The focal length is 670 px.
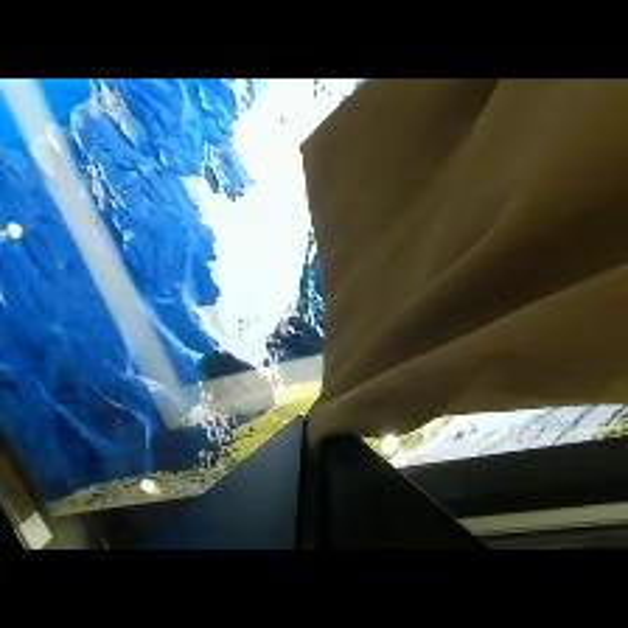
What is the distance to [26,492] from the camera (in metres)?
0.47

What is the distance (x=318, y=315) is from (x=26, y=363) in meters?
0.20

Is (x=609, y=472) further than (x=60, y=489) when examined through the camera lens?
No

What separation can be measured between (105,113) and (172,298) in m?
0.10

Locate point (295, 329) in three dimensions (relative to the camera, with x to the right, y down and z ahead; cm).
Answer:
(0.1, 0.1, 34.0)

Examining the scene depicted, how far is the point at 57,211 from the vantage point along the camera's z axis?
361mm

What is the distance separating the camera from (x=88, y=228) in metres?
0.36

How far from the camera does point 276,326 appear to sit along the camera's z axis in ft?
1.13

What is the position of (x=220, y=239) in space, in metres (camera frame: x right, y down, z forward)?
(-0.036, -0.043, 0.334)

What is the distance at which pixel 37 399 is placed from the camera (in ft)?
1.40

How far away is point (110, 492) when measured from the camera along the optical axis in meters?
0.44

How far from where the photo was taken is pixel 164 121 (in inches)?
12.48

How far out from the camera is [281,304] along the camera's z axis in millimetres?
336

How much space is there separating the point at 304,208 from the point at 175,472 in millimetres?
195

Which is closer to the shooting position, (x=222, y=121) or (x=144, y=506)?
(x=222, y=121)

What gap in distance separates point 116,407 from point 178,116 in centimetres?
18.3

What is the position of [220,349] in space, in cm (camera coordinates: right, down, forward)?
(-3.9, 1.2, 36.2)

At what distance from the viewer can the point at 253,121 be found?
0.987ft

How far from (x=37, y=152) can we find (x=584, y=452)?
0.31 metres

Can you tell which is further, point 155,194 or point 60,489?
point 60,489

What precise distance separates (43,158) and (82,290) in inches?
2.89
